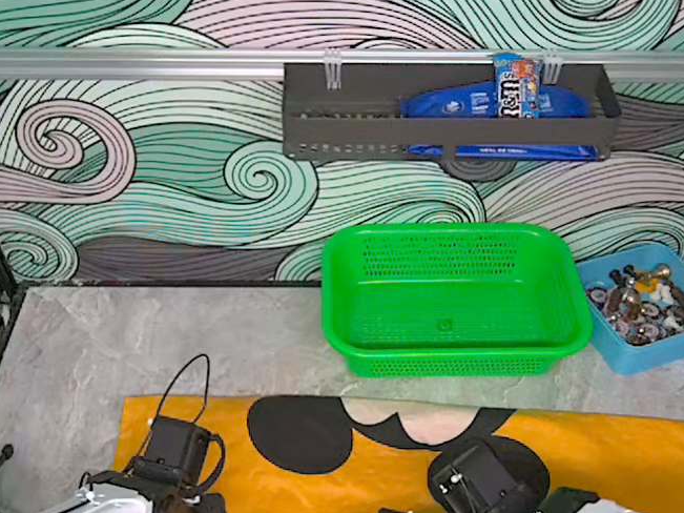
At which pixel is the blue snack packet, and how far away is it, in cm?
(518, 88), 91.5 cm
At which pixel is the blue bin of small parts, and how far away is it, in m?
(649, 307), 1.199 m
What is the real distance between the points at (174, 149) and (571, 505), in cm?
74.5
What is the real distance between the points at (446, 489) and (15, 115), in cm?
77.4
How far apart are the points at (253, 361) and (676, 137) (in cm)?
68.3
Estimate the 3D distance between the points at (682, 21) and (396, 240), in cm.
48.1
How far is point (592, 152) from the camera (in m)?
0.911
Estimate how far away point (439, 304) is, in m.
1.222
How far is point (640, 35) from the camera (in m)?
0.960
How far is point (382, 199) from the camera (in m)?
1.152
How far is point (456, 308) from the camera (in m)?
1.217
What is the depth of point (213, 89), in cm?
102.4
